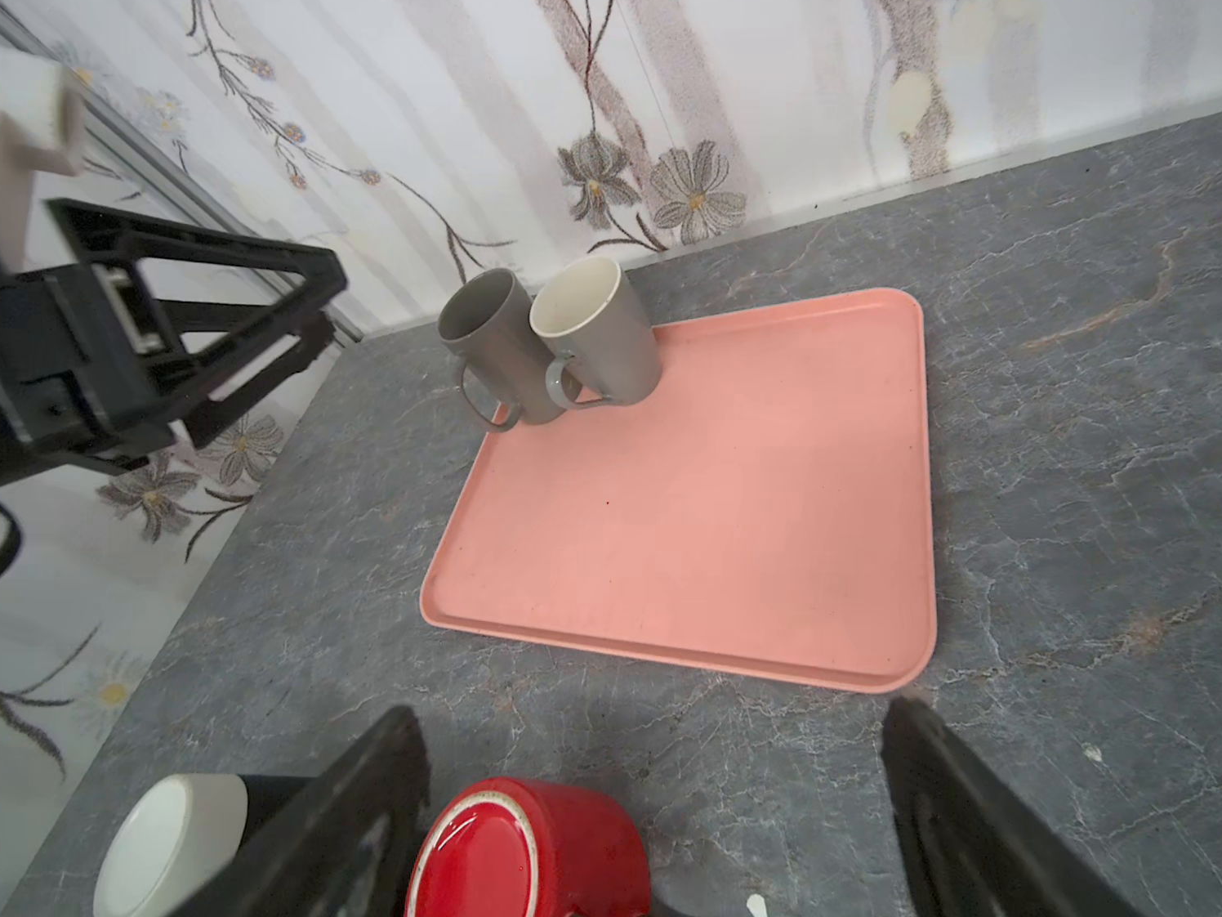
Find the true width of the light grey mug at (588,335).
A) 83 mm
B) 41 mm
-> A
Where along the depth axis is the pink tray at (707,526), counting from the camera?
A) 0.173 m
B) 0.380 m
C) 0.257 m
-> B
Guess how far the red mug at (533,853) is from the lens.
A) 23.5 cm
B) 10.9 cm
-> A
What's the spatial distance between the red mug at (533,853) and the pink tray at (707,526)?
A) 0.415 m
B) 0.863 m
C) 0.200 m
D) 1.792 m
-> C
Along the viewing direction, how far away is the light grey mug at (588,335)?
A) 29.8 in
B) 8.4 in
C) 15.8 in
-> C
